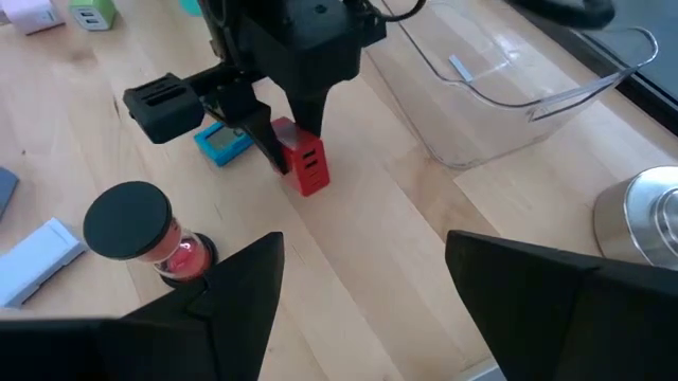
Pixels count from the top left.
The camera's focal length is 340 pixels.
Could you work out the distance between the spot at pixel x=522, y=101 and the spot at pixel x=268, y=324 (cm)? Approximately 38.4 cm.
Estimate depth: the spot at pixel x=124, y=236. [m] Approximately 0.189 m.
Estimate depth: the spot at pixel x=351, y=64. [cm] Approximately 18.5 cm.
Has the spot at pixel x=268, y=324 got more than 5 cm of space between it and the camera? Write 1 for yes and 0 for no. 1
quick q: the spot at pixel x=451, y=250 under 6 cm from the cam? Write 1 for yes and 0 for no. 0
